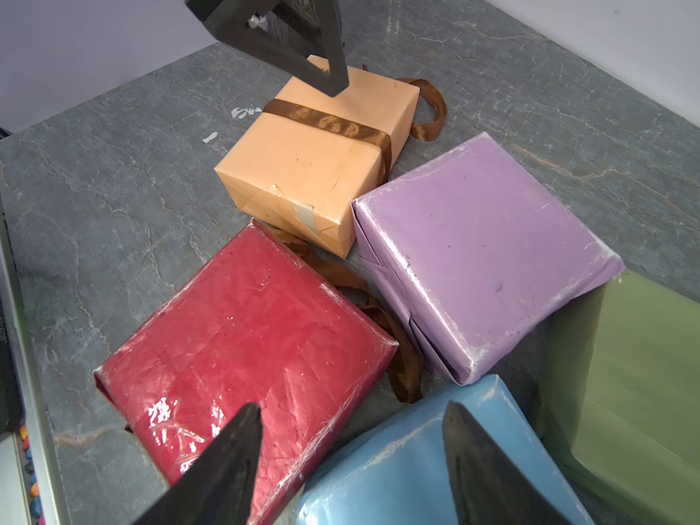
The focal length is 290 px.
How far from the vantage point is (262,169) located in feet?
0.835

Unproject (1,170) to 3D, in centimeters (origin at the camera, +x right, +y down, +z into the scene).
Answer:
(-41.8, -10.3, 34.8)

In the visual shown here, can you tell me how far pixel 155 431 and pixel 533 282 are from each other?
0.241 m

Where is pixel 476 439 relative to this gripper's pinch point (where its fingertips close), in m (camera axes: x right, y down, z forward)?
(0.032, -0.006, -0.019)

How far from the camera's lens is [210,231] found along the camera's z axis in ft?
1.008

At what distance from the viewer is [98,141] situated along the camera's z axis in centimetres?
36.3

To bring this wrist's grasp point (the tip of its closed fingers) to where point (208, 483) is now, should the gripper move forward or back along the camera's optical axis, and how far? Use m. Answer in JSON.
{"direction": "back", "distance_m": 0.032}

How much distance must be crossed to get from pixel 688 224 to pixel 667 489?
26.6 cm

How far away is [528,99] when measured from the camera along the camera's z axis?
0.373 m

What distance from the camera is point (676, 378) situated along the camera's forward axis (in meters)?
0.182

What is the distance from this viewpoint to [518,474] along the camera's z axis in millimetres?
67

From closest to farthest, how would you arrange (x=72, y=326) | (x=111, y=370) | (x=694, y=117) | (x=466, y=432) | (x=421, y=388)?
(x=466, y=432)
(x=111, y=370)
(x=421, y=388)
(x=72, y=326)
(x=694, y=117)

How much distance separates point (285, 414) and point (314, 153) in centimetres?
19.3

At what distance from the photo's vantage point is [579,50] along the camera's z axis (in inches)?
15.93

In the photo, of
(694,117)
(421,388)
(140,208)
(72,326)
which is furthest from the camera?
(694,117)

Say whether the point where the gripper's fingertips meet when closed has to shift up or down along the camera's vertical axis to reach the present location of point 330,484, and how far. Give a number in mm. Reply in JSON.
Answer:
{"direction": "down", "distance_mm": 60}

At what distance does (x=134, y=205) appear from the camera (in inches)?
12.71

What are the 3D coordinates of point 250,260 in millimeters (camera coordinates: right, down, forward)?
(-70, -1, 208)

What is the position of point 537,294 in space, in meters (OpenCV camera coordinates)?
(0.119, 0.018, 0.186)

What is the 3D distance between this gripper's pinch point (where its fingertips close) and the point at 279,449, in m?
0.089

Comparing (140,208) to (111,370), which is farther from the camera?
(140,208)

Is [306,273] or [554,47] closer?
[306,273]

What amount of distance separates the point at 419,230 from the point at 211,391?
0.164 metres

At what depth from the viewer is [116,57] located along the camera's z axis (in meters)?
0.415

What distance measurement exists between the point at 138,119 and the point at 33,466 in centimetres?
35.4

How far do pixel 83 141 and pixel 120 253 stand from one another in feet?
0.582

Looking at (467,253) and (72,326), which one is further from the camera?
(72,326)
